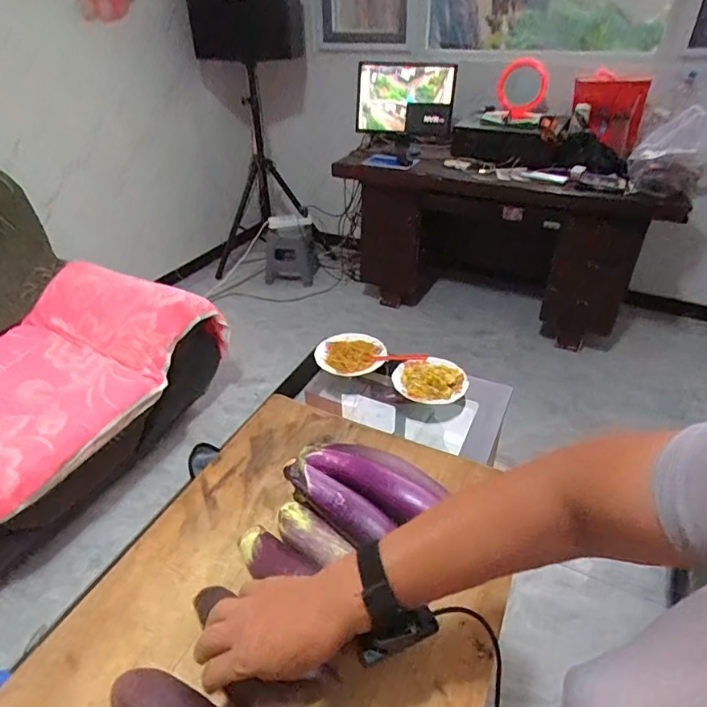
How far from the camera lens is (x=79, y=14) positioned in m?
1.980

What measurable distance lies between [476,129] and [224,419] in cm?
174.0

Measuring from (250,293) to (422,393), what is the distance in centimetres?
178.8

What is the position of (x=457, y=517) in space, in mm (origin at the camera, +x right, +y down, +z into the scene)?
(80, 126, 372)

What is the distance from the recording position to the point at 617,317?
2.493 meters

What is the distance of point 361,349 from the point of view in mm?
1425

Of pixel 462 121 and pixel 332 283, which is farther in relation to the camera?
pixel 332 283

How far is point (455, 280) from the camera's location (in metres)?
2.850

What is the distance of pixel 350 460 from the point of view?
0.585m

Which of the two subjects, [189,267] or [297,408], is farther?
[189,267]

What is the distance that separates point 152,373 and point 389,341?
1280mm

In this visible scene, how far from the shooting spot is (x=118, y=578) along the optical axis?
0.559 meters

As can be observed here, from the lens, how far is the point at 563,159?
2.404 meters

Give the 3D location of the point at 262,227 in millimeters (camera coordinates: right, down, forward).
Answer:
(-512, -712, 2741)

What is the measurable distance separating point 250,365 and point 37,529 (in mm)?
925

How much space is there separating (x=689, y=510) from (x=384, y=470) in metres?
0.345

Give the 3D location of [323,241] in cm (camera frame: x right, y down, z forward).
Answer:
(-17.9, -66.2, 288.0)

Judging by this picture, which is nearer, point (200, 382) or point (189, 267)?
point (200, 382)

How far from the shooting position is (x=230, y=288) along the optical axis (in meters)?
2.804

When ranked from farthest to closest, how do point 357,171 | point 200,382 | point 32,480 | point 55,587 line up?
1. point 357,171
2. point 200,382
3. point 55,587
4. point 32,480

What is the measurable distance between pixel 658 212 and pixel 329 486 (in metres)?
2.013

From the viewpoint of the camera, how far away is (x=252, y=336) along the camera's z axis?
2141mm

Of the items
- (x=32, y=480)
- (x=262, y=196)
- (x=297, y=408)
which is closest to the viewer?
(x=297, y=408)
